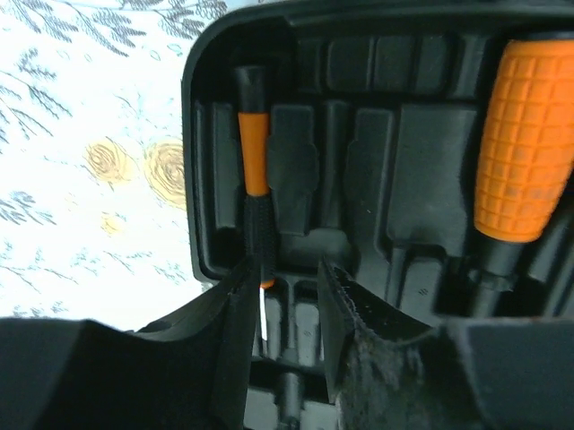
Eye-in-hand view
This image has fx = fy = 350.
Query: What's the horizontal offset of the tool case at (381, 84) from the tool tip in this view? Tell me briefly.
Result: Just about 31 mm right.
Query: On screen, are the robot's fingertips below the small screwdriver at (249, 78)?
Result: Yes.
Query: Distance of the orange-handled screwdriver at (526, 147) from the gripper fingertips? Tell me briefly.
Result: About 94 mm straight-line.
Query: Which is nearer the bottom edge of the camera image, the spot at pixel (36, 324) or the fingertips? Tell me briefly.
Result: The spot at pixel (36, 324) is nearer the bottom of the camera image than the fingertips.
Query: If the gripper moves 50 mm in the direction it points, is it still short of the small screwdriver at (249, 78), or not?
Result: no
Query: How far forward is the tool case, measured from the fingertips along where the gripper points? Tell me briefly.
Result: 27 mm ahead.
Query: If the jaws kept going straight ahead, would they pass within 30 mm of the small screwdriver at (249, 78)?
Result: no
